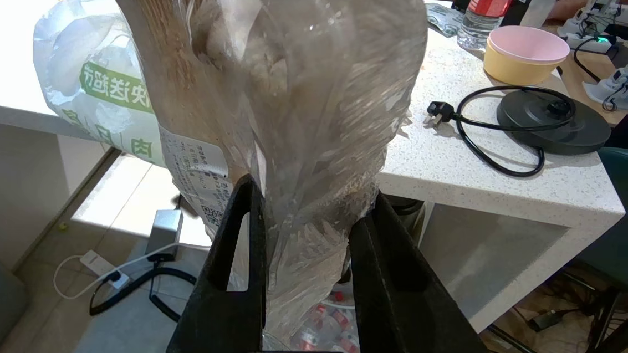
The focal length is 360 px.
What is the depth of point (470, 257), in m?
0.71
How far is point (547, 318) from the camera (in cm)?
116.3
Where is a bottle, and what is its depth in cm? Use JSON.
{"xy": [479, 13], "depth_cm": 60.9}
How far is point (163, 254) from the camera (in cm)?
127.3
